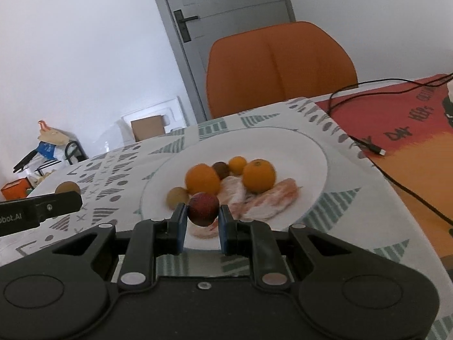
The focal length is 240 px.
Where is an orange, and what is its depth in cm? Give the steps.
Location: (259, 175)
Endpoints: (243, 183), (274, 168)
Apparent size = √((274 − 243)² + (183 − 168)²) = 34 px
Physical size ≈ 3.8 cm
Depth = focal length × physical size / apparent size = 240 × 3.8 / 34 = 26.8 cm
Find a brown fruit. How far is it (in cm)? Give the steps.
Location: (177, 195)
Endpoints: (166, 202), (187, 192)
Apparent size = √((187 − 166)² + (202 − 192)²) = 23 px
Physical size ≈ 2.8 cm
Depth = focal length × physical size / apparent size = 240 × 2.8 / 23 = 29.2 cm
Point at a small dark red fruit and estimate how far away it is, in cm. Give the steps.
Location: (203, 205)
Endpoints: (198, 225), (207, 193)
Apparent size = √((207 − 198)² + (225 − 193)²) = 33 px
Physical size ≈ 2.0 cm
Depth = focal length × physical size / apparent size = 240 × 2.0 / 33 = 14.5 cm
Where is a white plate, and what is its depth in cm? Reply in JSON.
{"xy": [297, 157], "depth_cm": 27.0}
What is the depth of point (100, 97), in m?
1.723
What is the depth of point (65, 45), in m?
1.520
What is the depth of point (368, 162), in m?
0.228
